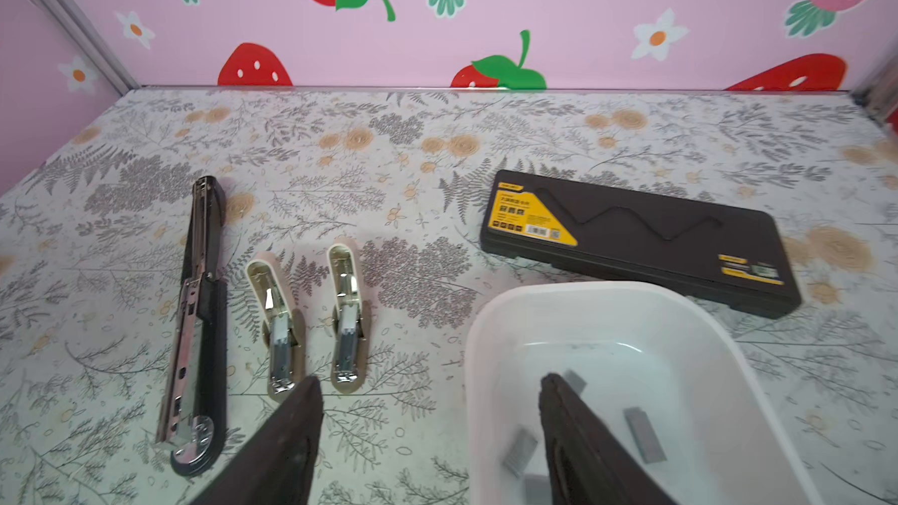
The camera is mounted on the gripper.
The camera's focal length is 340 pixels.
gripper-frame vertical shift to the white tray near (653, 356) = down 12.2 cm
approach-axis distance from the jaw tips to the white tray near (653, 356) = 11.3 cm
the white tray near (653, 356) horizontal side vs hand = right
